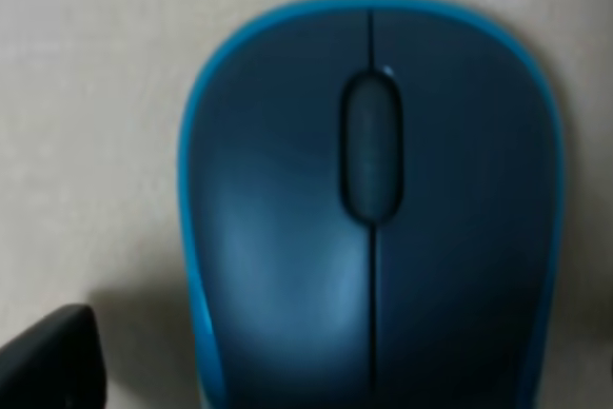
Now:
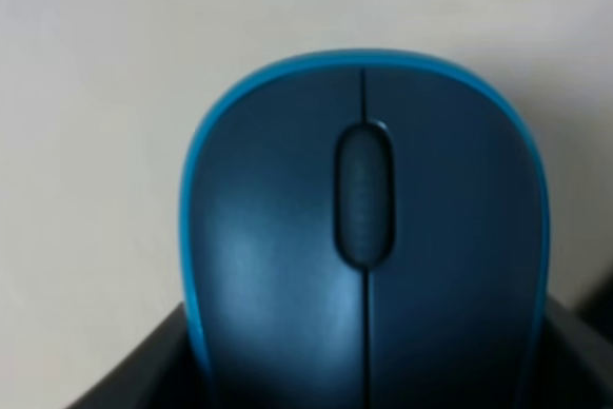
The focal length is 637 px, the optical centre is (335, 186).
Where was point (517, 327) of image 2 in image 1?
moved
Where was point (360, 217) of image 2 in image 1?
moved
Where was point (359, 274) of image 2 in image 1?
moved
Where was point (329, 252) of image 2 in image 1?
moved
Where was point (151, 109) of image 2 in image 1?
[48, 191]
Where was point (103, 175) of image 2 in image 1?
out of view
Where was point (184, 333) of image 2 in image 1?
on the gripper
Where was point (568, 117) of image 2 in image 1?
out of view
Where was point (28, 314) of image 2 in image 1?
out of view
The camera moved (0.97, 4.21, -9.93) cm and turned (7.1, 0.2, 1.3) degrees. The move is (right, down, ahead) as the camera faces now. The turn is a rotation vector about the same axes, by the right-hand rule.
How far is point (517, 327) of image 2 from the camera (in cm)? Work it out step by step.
In image 1: it moved, so can't triangulate
Depth by eye ≈ 9.5 cm
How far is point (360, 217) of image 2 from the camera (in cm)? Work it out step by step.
In image 1: it moved, so can't triangulate
Depth by eye ≈ 9.1 cm
